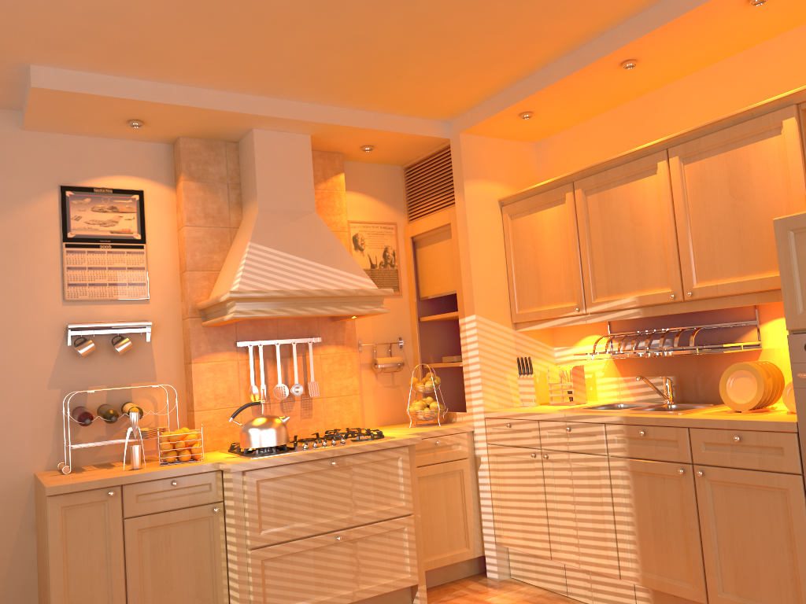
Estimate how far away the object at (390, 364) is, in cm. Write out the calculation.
Opposite edges: (372, 366), (404, 363)
Actual span ≈ 20.2 cm
Span in the image = √((404 - 372)² + (366 - 363)²) = 32 px
Focal length ≈ 700 px
Depth = focal length · actual span / span in the image = 700 · 20.2 / 32 = 441.9 cm
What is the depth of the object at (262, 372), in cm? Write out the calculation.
Opposite edges: (261, 343), (264, 401)
Actual span ≈ 32.1 cm
Span in the image = √((264 - 261)² + (401 - 343)²) = 58 px
Depth = focal length · actual span / span in the image = 700 · 32.1 / 58 = 387.4 cm
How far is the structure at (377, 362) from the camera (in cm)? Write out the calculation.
Opposite edges: (358, 340), (402, 369)
Actual span ≈ 33.3 cm
Span in the image = √((402 - 358)² + (369 - 340)²) = 53 px
Depth = focal length · actual span / span in the image = 700 · 33.3 / 53 = 439.8 cm
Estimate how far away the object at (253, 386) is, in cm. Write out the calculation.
Opposite edges: (248, 345), (256, 401)
Actual span ≈ 31.2 cm
Span in the image = √((256 - 248)² + (401 - 345)²) = 57 px
Depth = focal length · actual span / span in the image = 700 · 31.2 / 57 = 383.2 cm
